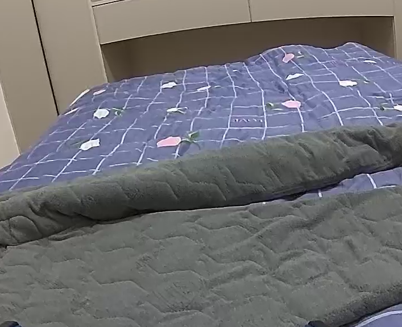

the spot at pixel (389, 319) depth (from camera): 0.253 m
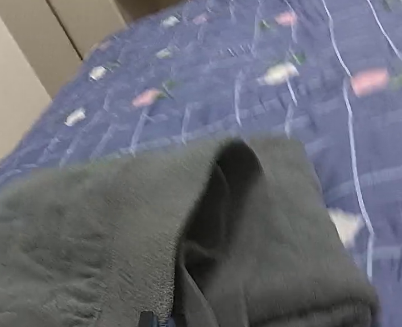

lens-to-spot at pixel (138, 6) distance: 1.889 m
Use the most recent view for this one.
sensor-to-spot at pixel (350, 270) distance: 0.186 m
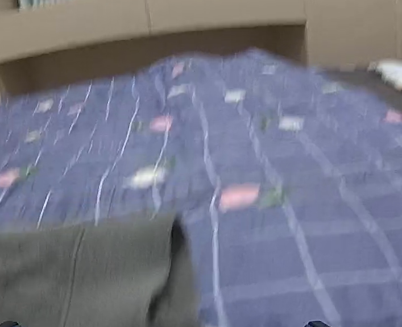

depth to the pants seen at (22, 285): 0.202 m
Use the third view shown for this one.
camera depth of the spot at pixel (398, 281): 0.268 m
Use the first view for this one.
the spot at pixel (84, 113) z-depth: 1.016 m
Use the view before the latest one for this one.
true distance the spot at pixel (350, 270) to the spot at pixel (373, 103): 0.212 m
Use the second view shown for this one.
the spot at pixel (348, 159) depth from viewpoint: 0.304 m
